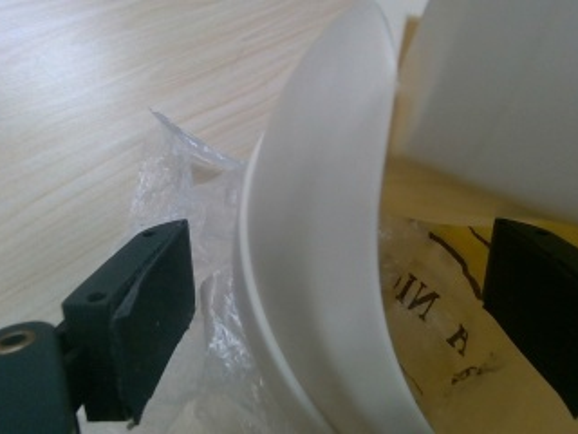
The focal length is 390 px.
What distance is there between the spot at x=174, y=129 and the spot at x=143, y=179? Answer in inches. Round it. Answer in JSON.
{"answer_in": 2}
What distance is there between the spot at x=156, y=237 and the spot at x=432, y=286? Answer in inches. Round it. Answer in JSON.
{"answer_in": 7}
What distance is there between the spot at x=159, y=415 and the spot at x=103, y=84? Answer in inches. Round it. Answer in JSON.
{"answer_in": 9}
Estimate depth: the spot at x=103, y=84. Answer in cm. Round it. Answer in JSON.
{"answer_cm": 29}
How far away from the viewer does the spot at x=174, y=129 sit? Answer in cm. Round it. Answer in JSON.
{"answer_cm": 27}
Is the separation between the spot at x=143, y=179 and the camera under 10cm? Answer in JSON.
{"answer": false}
